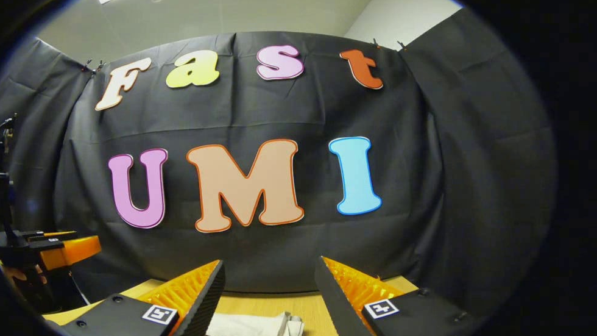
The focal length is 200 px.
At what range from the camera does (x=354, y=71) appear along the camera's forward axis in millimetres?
748

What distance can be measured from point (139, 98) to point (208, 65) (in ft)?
1.125

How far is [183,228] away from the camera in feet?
1.867

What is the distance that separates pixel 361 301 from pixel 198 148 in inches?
25.97

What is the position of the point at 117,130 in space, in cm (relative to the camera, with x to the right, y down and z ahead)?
(-73.6, -20.1, 53.3)

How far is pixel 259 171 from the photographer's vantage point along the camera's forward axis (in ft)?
2.086

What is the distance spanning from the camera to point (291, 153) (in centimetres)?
66.4

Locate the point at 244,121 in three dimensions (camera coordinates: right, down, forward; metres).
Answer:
(-0.188, -0.193, 0.660)

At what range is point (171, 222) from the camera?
56.1 cm

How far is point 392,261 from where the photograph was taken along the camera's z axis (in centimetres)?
64.4

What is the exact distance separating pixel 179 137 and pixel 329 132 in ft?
1.798

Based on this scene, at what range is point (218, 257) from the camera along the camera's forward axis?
585mm

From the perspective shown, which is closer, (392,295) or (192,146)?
(392,295)

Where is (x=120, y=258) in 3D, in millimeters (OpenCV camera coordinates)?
(-747, 442, 479)

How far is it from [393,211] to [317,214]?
11.79 inches

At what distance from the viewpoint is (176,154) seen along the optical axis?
0.590 meters

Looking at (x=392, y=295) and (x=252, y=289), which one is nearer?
(x=392, y=295)

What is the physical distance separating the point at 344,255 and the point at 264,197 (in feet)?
1.239

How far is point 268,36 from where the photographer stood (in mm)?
719

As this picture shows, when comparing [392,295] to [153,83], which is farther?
[153,83]

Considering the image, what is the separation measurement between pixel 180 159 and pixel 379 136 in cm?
74.5
